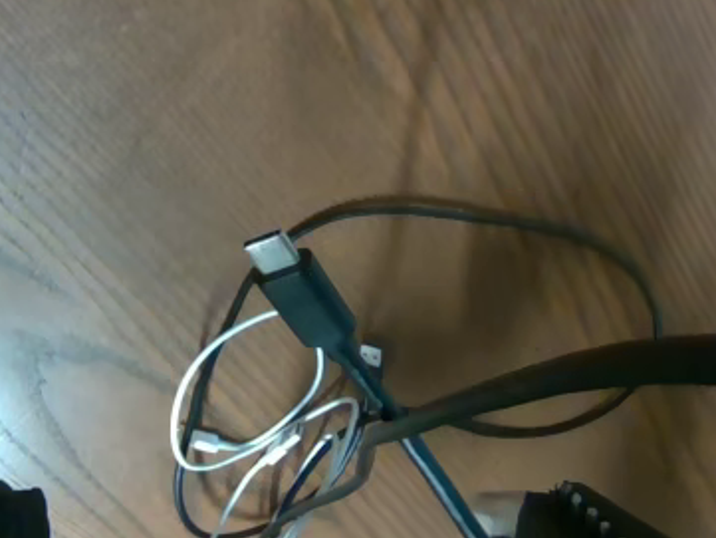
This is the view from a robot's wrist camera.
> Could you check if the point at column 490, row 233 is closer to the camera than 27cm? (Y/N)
N
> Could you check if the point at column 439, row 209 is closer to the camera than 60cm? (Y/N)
Y
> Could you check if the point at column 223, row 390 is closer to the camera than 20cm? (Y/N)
N
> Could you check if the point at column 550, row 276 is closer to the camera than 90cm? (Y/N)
Y
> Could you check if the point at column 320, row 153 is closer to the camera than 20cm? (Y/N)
N
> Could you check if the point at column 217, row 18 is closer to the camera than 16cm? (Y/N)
N
